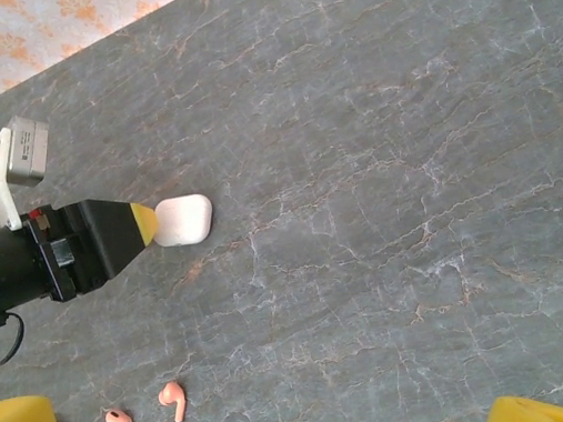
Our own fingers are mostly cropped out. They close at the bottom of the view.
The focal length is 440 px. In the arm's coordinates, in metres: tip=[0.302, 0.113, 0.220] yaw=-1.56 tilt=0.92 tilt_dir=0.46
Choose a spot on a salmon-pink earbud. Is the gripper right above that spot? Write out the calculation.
Salmon-pink earbud: pixel (171, 394)
Where the gripper would land: (437, 409)
Gap right in the image ≈ -0.198 m
Gap up in the image ≈ 0.012 m
Image right, in the arm's axes = (cos(yaw), sin(yaw)) = (cos(-1.56), sin(-1.56)) = (0.011, -1.000)
Image up, in the arm's axes = (-sin(yaw), cos(yaw)) = (1.000, 0.011)
Move = gap right × image right + gap up × image up = -0.198 × (0.011, -1.000) + 0.012 × (1.000, 0.011) = (0.010, 0.198) m
New position = tip + move = (0.302, 0.113) + (0.010, 0.198) = (0.312, 0.311) m
Length of the move = √(0.010² + 0.198²) = 0.198 m
Lined up (within 0.02 m)? 0.198 ≥ 0.02, so no
